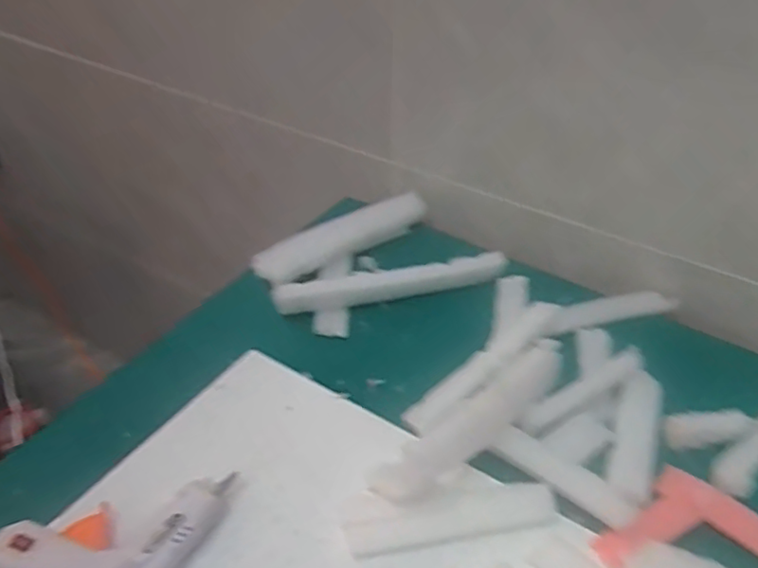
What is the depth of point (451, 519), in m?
0.44
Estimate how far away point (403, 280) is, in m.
0.62
